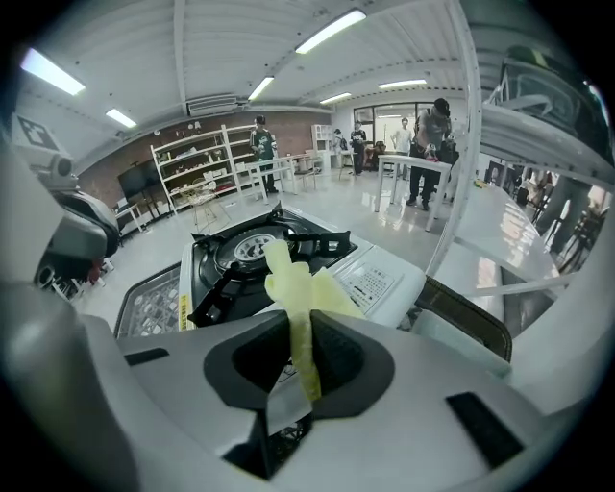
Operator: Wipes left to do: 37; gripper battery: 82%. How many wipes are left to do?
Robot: There are 37 wipes left to do.
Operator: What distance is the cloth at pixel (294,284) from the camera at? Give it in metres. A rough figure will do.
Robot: 0.1 meters
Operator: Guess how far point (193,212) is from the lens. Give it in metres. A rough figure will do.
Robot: 3.0 meters
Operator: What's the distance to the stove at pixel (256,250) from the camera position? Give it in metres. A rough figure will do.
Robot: 0.2 meters
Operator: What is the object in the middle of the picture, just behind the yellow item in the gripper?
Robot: It is a portable gas stove with a black top and a white front panel.
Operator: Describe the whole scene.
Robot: A gripper holds something soft and pale yellow in a bright room with a shiny white floor. Several people stand in the background near white tables, and there are shelves along a brick-coloured wall. Long lights run across the pale ceiling.
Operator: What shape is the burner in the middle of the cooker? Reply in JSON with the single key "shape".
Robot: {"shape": "round"}
